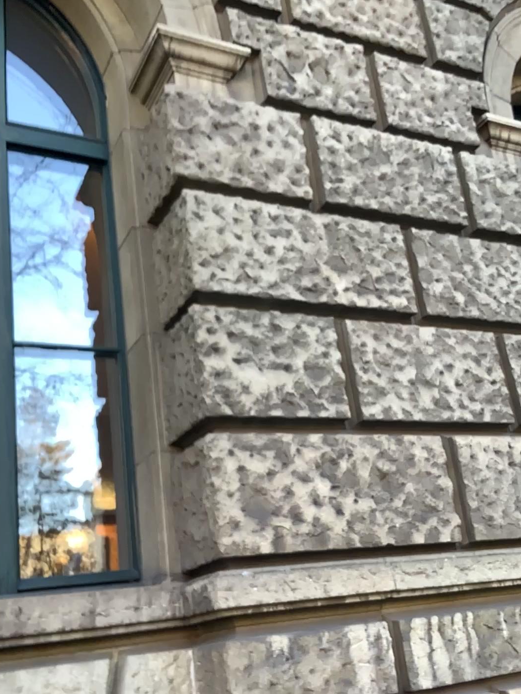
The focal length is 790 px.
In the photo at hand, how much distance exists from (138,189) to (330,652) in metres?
2.06

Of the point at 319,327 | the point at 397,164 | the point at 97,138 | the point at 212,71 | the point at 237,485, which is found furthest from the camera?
the point at 97,138

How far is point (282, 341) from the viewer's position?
3.12 m

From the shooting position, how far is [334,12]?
406 centimetres

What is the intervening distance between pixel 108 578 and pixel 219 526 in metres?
0.58

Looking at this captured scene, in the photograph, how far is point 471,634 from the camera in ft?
9.86

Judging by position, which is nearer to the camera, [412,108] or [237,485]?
[237,485]

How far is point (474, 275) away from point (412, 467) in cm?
110

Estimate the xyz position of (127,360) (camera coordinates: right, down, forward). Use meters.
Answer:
(-0.56, 0.06, 3.38)

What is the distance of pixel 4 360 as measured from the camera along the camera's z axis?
3.19 m

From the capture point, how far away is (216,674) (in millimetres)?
2600

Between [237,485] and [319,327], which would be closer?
[237,485]

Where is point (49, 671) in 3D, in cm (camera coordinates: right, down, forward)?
(-69, 106, 259)

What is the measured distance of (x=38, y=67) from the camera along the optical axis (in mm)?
4162

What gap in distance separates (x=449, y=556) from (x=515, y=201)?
6.35 feet

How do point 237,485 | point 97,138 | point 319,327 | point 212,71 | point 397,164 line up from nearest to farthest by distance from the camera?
point 237,485
point 319,327
point 212,71
point 397,164
point 97,138

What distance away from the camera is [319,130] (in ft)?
12.1

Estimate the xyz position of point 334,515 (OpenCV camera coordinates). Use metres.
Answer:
(0.27, 0.62, 2.90)

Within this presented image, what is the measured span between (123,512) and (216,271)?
3.46 ft

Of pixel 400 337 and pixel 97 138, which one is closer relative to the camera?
pixel 400 337

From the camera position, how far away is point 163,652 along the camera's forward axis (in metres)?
2.76

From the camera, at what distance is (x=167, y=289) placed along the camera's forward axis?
3057 millimetres

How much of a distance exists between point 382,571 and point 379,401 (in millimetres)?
690
